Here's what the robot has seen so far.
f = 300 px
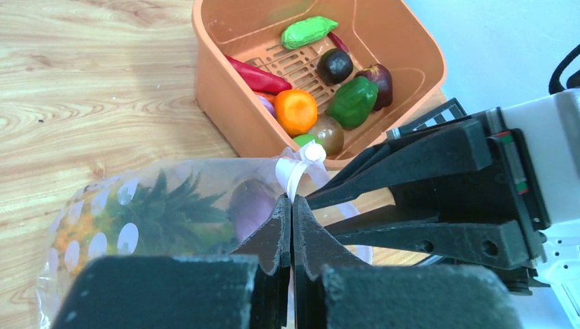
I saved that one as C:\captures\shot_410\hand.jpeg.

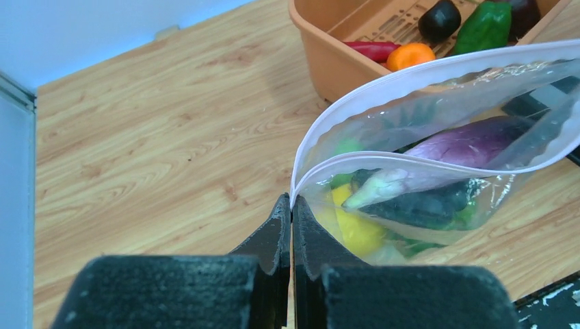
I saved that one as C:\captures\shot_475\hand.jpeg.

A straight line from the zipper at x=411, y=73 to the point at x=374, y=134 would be thirty-seven millimetres long.
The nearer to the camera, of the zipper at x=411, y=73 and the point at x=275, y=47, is the zipper at x=411, y=73.
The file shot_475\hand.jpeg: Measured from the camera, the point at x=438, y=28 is four hundred seventy-four millimetres away.
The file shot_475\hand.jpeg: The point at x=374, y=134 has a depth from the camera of one hundred sixty-five millimetres.
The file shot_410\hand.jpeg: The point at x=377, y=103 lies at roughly five hundred forty-six millimetres from the camera.
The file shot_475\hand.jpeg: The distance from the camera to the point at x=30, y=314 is four hundred twenty-three millimetres.
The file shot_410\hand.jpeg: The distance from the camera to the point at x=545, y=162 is one hundred thirty-one millimetres.
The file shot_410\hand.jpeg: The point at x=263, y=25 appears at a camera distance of four hundred ninety-two millimetres.
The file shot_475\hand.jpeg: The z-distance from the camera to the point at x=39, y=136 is five hundred sixty-six millimetres.
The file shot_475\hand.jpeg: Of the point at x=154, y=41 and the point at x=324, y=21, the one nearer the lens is the point at x=324, y=21.
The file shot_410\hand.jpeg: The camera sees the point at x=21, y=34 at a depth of three hundred ninety-seven millimetres.
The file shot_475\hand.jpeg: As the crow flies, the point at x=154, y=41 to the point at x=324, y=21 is three hundred ninety-seven millimetres.
